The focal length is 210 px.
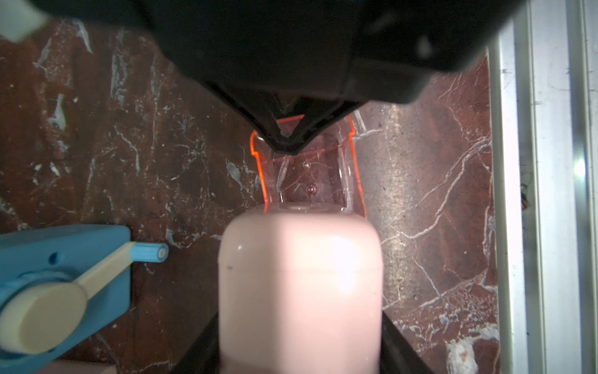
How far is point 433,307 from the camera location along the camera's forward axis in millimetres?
136

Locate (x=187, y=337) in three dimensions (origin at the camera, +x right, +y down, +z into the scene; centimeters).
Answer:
(-8.0, 10.1, 14.9)

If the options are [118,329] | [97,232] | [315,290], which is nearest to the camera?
[315,290]

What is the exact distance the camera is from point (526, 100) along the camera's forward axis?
0.432 feet

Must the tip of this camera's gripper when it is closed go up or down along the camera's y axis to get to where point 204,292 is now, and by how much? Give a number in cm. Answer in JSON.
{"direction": "down", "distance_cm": 2.0}

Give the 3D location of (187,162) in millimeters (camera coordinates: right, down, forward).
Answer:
(-80, -15, 150)

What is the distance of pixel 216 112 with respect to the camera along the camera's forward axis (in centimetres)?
14.8

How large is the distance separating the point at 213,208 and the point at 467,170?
171mm

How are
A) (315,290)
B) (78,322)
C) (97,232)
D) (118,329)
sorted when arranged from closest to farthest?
(315,290) < (78,322) < (97,232) < (118,329)

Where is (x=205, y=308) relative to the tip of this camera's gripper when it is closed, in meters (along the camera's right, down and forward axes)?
(-0.066, 0.031, 0.053)

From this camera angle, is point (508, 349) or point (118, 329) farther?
point (118, 329)

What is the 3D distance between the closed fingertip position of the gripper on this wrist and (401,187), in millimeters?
94

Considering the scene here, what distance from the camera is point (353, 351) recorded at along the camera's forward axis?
0.213 feet

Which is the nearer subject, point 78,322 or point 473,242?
point 78,322

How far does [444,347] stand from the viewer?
135 millimetres

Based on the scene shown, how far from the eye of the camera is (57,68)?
0.519 ft

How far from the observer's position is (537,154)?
13.1 cm

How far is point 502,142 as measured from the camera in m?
0.133

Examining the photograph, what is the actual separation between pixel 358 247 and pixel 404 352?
0.032 m

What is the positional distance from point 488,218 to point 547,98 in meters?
0.078

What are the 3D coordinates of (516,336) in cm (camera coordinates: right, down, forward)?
(13.7, 8.8, 13.1)

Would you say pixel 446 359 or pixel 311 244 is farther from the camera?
pixel 446 359

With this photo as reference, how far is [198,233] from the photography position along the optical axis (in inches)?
5.86

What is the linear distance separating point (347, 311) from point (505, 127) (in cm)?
15.2

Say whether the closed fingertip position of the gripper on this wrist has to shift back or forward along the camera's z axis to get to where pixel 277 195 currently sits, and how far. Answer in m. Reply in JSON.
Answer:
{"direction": "forward", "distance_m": 0.049}

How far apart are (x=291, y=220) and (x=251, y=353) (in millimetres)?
39

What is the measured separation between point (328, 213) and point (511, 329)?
15.7 centimetres
